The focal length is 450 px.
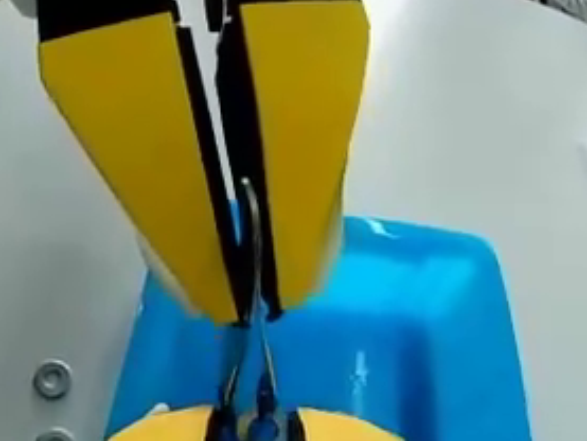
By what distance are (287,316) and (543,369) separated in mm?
130

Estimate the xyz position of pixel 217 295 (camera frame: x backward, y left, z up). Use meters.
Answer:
(-0.064, 0.011, -0.011)

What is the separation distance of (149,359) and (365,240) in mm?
84

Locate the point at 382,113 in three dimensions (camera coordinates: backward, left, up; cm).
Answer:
(-29.9, -6.2, 7.3)

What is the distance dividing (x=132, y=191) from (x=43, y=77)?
2.2 cm

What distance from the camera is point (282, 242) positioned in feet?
0.216

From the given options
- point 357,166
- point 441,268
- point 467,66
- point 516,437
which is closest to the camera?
point 516,437

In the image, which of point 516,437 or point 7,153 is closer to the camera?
point 516,437

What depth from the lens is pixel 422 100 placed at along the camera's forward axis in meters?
0.322

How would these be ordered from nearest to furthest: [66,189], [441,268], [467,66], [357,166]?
[441,268] → [66,189] → [357,166] → [467,66]

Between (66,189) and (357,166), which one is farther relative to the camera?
(357,166)

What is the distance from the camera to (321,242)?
2.64 inches

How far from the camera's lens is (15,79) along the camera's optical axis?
26.9 centimetres

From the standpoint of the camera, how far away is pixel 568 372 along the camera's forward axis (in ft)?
0.611

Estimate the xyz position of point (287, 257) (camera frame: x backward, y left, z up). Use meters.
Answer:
(-0.066, 0.001, -0.006)

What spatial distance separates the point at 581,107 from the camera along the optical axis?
0.384 meters

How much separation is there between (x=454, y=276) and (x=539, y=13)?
65.0 centimetres

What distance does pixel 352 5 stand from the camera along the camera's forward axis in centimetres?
6.4

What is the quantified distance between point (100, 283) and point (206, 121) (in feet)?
0.464

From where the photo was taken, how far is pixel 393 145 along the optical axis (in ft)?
0.911

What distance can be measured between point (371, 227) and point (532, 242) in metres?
0.144

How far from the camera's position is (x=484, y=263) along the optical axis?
0.516 feet
